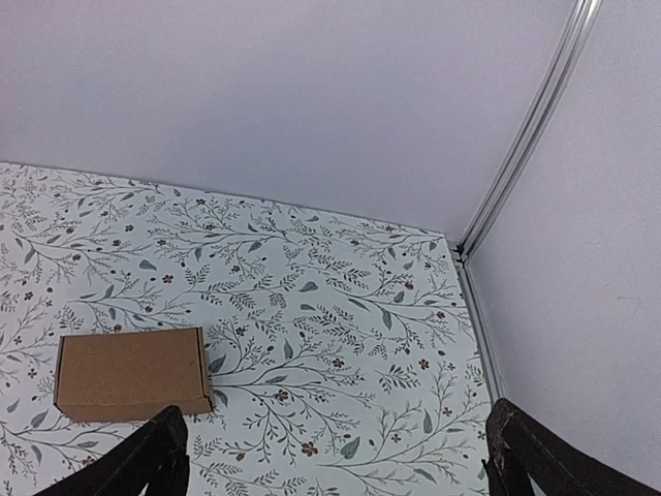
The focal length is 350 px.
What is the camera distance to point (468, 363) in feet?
1.620

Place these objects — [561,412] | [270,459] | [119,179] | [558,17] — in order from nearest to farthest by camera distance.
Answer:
[270,459], [561,412], [558,17], [119,179]

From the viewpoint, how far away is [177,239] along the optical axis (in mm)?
550

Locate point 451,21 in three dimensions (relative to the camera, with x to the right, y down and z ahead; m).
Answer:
(0.185, -0.345, 0.445)

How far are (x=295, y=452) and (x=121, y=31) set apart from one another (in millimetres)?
681

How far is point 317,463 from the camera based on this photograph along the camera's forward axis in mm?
349

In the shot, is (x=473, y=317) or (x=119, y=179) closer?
(x=473, y=317)

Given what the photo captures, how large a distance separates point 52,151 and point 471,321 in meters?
0.921

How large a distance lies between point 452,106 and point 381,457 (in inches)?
21.23

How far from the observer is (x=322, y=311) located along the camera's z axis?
1.679ft

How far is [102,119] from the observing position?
55.0cm

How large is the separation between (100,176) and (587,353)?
90.7cm

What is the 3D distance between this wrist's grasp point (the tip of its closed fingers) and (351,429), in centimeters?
34.2

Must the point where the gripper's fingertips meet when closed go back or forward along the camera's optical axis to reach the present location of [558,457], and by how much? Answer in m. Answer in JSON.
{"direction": "back", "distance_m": 0.036}

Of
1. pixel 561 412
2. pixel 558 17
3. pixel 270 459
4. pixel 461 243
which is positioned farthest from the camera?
pixel 461 243

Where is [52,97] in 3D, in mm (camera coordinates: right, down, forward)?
(-561, -297, 507)

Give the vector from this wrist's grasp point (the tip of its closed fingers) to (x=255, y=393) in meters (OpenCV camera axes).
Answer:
(-0.094, 0.127, 0.304)

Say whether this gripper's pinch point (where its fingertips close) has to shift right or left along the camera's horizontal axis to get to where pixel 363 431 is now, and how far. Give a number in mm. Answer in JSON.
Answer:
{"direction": "right", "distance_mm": 37}

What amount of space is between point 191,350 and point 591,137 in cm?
60.8

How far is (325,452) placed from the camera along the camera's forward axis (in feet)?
1.185

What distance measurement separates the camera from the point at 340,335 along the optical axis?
19.25 inches

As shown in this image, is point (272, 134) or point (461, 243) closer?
point (272, 134)

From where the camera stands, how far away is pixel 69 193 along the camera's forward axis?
56.7cm

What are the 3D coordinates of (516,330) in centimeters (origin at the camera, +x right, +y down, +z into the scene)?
(30.6, 13.9, 51.7)

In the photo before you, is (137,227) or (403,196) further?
(403,196)

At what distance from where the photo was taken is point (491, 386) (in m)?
0.468

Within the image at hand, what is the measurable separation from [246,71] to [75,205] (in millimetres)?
409
